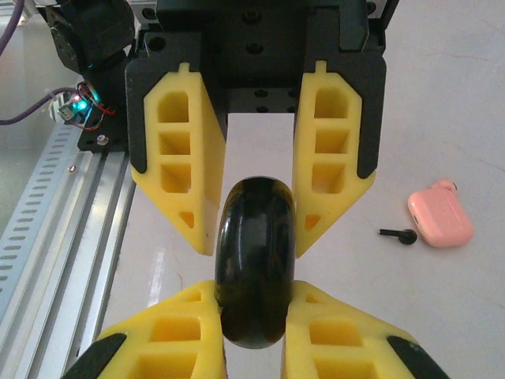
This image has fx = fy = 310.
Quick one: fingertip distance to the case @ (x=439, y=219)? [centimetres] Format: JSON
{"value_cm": 25.5}
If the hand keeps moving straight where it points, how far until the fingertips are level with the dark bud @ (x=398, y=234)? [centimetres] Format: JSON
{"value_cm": 17.1}
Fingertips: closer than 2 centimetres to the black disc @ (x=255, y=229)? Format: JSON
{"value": false}
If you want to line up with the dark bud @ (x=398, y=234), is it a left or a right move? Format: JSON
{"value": "right"}
